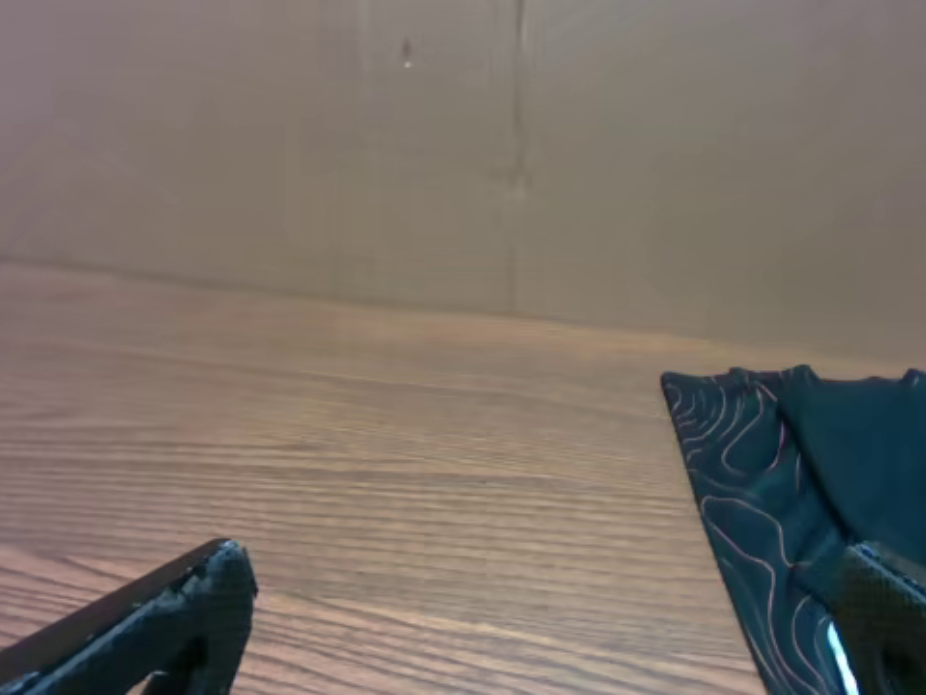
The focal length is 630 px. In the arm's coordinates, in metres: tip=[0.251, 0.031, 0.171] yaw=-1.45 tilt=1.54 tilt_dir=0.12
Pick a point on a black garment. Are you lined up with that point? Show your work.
Black garment: at (923, 466)
Where the gripper would land, going straight down: below the picture
Error right in the picture ≈ 0.233 m
Error up in the picture ≈ 0.232 m
Picture right, in the arm's axes = (cos(yaw), sin(yaw)) = (cos(-1.45), sin(-1.45)) = (0.121, -0.993)
Picture up, in the arm's axes = (-sin(yaw), cos(yaw)) = (0.993, 0.121)
Move = error right × picture right + error up × picture up = 0.233 × (0.121, -0.993) + 0.232 × (0.993, 0.121) = (0.259, -0.203) m
Target = tip + move = (0.251, 0.031) + (0.259, -0.203) = (0.510, -0.172) m
Length of the move = √(0.259² + (-0.203)²) = 0.329 m
Lined up (within 0.02 m)? 0.329 ≥ 0.02, so no
